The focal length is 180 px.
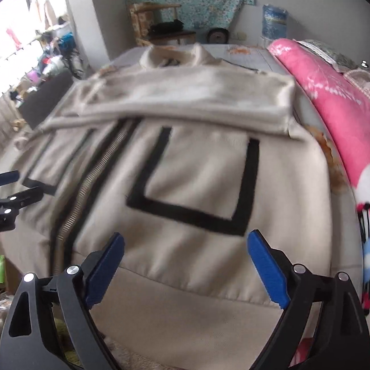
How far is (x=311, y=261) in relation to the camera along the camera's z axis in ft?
0.353

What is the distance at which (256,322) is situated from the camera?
10.0 centimetres

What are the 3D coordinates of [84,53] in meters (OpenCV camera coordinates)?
(-1.098, -1.453, 1.275)

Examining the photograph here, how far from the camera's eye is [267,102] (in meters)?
0.222

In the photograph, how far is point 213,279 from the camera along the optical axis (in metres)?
0.123

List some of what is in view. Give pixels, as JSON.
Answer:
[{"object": "pink floral quilt", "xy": [358, 171]}]

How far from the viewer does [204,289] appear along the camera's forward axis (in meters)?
0.119

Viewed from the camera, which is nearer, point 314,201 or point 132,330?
point 132,330

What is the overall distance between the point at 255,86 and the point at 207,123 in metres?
0.137

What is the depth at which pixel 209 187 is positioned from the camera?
168 mm

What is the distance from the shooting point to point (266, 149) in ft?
0.615

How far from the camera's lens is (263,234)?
137mm

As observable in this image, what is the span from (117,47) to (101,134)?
6.009 ft

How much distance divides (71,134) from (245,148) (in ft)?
0.890

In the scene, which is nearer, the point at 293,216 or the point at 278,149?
the point at 293,216

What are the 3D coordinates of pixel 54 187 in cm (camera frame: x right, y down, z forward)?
(-17.4, 0.3, 18.7)

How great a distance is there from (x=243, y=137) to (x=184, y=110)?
0.279 feet
